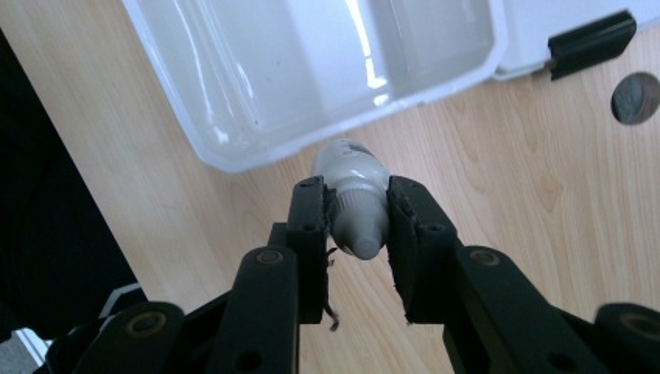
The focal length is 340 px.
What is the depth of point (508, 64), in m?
0.277
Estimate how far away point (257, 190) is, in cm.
31.5
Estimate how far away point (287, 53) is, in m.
0.288
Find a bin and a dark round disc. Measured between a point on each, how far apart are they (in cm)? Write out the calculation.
Bin: at (312, 70), depth ≈ 29.2 cm
Dark round disc: at (634, 97), depth ≈ 31.8 cm
Offset in the image plane ≈ 30.3 cm
Depth offset = 31.8 - 29.2 = 2.6 cm
Total distance = √(offset in the image plane² + depth offset²) = √(30.3² + 2.6²) = 30.4 cm
